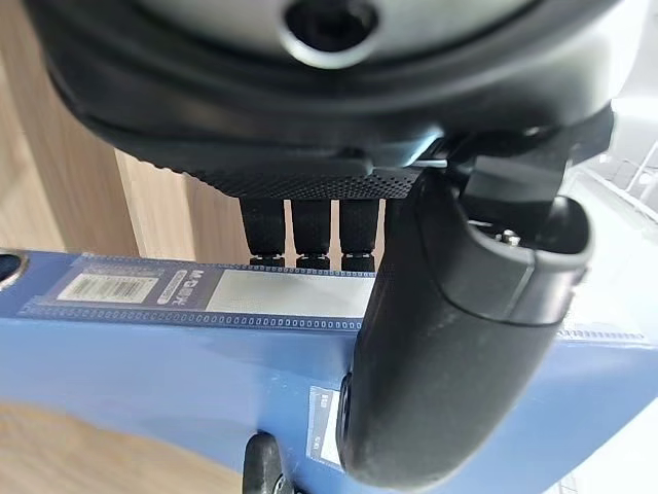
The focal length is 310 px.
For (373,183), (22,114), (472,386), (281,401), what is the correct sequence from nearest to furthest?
(472,386) → (373,183) → (281,401) → (22,114)

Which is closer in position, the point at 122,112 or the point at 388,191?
the point at 122,112

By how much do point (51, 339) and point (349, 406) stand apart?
0.108 meters

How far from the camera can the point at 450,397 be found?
6.4 cm

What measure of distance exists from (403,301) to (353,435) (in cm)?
4.8

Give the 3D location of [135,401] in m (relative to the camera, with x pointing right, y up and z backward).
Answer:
(-0.095, -0.065, -0.143)

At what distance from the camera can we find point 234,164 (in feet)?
0.200

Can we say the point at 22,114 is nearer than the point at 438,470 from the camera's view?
No

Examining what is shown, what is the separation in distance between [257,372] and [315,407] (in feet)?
0.106

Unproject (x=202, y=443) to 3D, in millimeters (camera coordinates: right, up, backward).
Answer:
(-75, -98, -167)

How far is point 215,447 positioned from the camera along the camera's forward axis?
170 millimetres

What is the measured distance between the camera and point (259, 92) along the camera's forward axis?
4.6 cm

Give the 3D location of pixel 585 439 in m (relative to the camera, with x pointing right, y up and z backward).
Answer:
(0.104, -0.077, -0.133)

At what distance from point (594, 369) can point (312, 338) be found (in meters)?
0.099

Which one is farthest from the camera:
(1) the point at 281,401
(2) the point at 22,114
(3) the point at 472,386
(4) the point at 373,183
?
(2) the point at 22,114

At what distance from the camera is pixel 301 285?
0.395ft

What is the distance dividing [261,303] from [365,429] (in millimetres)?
55

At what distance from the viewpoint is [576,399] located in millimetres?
119

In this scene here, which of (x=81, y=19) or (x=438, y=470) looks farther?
(x=438, y=470)

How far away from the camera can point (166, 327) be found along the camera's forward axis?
10.4 cm

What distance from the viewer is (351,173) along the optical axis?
65mm

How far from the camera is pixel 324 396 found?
0.418 ft
